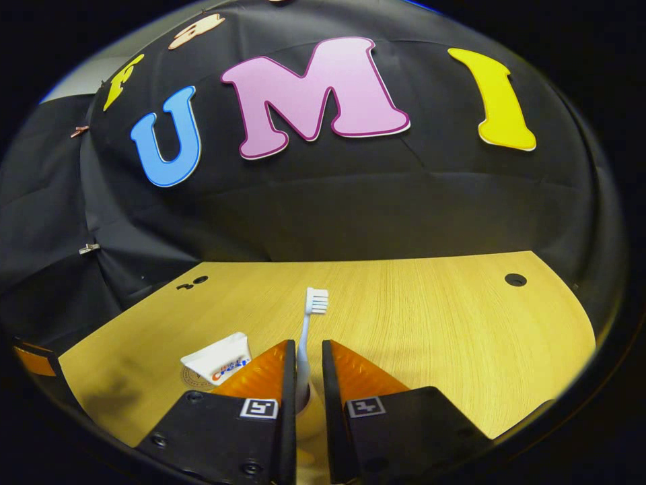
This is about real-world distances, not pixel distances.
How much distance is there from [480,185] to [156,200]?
929 millimetres

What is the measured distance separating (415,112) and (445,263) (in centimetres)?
36.9

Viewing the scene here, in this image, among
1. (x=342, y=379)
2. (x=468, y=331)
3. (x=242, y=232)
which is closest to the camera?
(x=342, y=379)

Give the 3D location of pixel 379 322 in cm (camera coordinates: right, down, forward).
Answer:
(9.3, 14.2, 31.4)

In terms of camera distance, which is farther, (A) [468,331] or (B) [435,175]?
(B) [435,175]

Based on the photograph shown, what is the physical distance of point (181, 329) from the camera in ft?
1.166

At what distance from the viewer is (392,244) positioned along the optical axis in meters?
0.488

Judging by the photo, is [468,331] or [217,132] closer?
[468,331]

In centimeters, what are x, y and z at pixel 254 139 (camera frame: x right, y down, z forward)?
(-14.6, -26.1, 41.0)

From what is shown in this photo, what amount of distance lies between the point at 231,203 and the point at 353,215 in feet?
1.030

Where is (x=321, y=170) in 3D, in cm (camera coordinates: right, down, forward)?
(0.0, -17.0, 42.8)

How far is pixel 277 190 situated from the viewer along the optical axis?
47.7 cm

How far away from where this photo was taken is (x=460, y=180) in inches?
14.32

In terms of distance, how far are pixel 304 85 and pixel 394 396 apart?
50.6 cm

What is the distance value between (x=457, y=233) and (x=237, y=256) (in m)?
0.622

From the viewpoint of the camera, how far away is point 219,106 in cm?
37.3

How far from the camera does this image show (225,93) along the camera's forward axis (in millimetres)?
352

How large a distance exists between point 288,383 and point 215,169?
54.6cm

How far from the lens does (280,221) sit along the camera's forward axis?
1.724ft

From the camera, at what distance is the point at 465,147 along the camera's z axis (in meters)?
0.322

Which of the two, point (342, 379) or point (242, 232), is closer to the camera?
point (342, 379)

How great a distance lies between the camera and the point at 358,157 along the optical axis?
0.395m

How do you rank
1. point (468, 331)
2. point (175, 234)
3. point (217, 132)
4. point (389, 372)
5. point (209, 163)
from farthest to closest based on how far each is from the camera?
point (175, 234) → point (209, 163) → point (217, 132) → point (468, 331) → point (389, 372)
